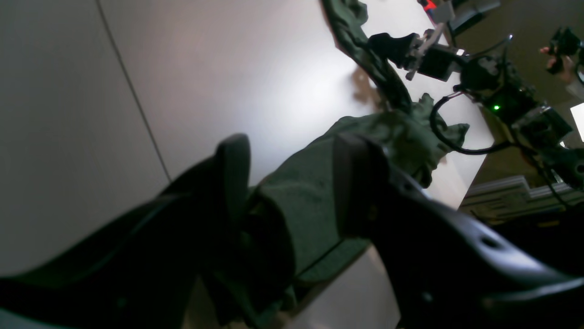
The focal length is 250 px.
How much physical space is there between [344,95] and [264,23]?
0.161 meters

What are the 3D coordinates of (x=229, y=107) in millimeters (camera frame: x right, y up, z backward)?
(-69, 62, -256)

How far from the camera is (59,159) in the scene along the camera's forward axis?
6.24 inches

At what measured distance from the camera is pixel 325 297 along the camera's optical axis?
25.4cm

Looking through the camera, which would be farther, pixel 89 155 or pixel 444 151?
pixel 444 151

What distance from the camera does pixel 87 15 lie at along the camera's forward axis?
0.197 meters

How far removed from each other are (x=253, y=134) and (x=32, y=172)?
0.551ft

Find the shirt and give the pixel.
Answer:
(315,183)

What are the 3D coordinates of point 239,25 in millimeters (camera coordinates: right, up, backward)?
(-70, 173, -303)

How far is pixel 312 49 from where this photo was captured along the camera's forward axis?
15.31 inches

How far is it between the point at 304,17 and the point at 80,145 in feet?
1.208

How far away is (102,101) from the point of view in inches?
7.27

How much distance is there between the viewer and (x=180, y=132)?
0.215 metres

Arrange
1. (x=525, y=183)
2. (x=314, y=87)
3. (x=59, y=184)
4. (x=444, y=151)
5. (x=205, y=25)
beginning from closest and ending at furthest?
(x=59, y=184), (x=205, y=25), (x=314, y=87), (x=444, y=151), (x=525, y=183)

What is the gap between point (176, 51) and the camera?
0.238 meters

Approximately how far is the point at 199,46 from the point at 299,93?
0.437ft

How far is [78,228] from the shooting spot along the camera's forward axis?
0.154 m

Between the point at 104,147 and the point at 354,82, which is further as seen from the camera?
the point at 354,82
